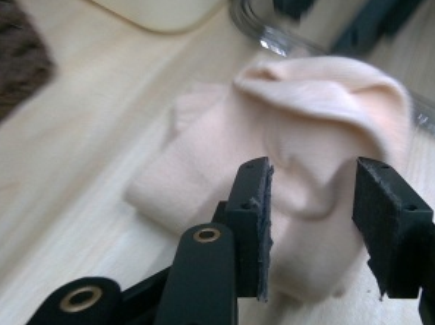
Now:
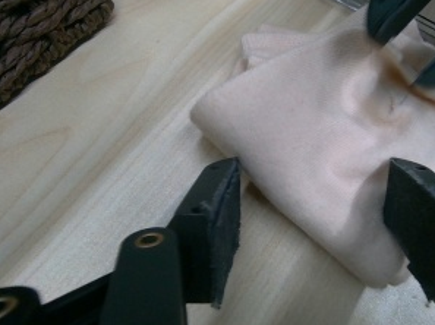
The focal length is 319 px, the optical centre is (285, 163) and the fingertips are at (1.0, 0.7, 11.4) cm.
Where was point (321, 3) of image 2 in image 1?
[248, 48]
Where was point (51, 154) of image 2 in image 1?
[3, 208]
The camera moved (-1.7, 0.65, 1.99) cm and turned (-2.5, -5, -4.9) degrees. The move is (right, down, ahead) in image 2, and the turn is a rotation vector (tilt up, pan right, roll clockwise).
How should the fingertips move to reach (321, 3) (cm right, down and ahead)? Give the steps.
In image 1: (248, 48)
Lens distortion: small
Without the rotation = (248, 48) rotated by (2.5, 5, 4.9) degrees = (286, 31)
Disparity in x = 286 − 321 = -35 px
Pixels from centre = 286 − 285 = 1 px
Depth = (focal length × move right − pixels from centre × move ahead) / disparity = (319 × (-1.7) − 1 × 1.99) / (-35) = (-542.3 − 1.99) / (-35) = -544.29 / (-35) = 15.6 cm
Right of the camera = (x − centre x) × depth / focal length = (321 − 285) × 15.6 / 319 = 1.8 cm
Down from the camera = (y − centre y) × depth / focal length = (3 − 163) × 15.6 / 319 = -7.8 cm
From the fingertips = (right, down, depth) − fingertips = (1.8, -7.8, 15.6) − (1.0, 0.7, 11.4) = (0.8, -8.5, 4.2) cm
Between the fingers? no
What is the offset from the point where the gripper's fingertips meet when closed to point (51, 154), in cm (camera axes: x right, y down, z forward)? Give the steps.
In image 1: (3, 208)
Lens distortion: small
Without the rotation = (3, 208) rotated by (2.5, 5, 4.9) degrees = (48, 170)
Disparity in y = 170 − 154 = 16 px
Pixels from centre = 170 − 163 = 7 px
Depth = (focal length × move down − pixels from centre × move ahead) / disparity = (319 × 0.65 − 7 × 1.99) / 16 = (207.35 − 13.93) / 16 = 193.42 / 16 = 12.1 cm
Right of the camera = (x − centre x) × depth / focal length = (51 − 285) × 12.1 / 319 = -8.9 cm
Down from the camera = (y − centre y) × depth / focal length = (154 − 163) × 12.1 / 319 = -0.3 cm
From the fingertips = (right, down, depth) − fingertips = (-8.9, -0.3, 12.1) − (1.0, 0.7, 11.4) = (-9.9, -1.0, 0.7) cm
Between the fingers? no
